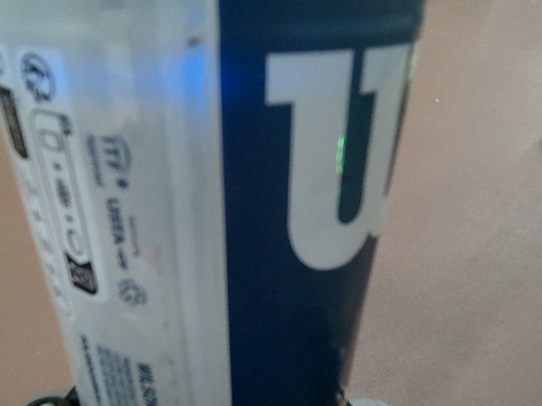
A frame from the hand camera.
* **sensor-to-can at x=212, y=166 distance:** 6.3 cm
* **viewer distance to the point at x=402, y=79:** 7.0 cm
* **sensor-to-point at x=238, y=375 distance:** 7.8 cm
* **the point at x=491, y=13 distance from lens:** 82.3 cm
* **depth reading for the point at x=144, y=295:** 7.3 cm
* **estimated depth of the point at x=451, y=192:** 38.2 cm
